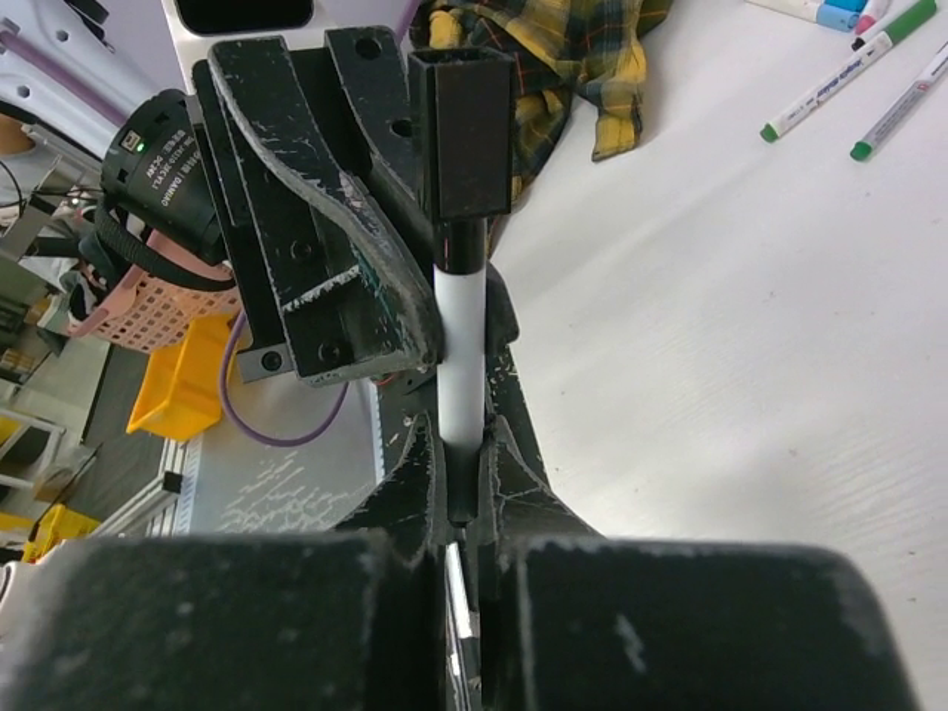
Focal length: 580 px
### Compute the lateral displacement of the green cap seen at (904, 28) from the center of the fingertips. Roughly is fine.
29 cm to the right

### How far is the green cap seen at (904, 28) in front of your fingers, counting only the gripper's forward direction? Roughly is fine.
33 cm

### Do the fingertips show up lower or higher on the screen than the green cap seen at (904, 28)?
lower

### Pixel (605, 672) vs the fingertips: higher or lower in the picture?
lower

